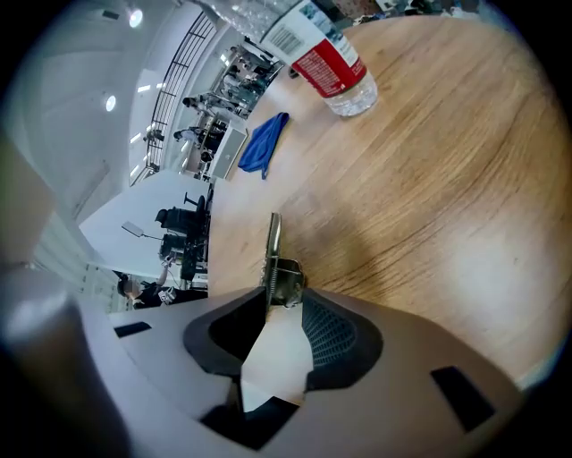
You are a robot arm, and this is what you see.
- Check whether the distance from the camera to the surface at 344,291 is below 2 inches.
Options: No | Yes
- No
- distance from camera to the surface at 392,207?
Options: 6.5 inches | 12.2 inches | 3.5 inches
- 3.5 inches
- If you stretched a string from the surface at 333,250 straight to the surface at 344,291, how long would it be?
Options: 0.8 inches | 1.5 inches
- 1.5 inches
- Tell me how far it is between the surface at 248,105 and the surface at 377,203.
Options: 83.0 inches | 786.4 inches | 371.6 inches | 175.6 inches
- 175.6 inches
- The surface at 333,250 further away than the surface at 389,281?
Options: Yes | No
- Yes
